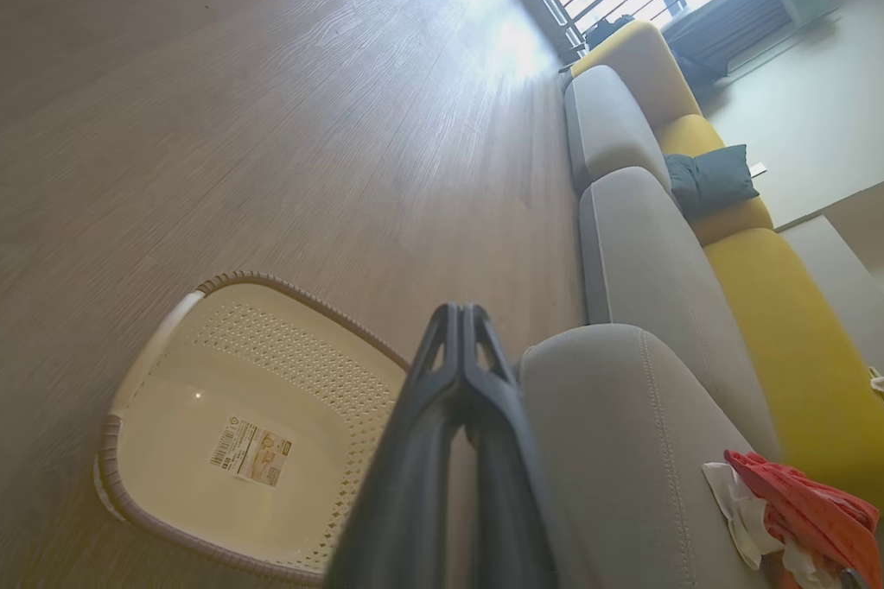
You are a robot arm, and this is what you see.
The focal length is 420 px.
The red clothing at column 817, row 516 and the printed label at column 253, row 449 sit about 0.639 metres from each other.
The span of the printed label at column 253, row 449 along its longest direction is 0.075 metres.
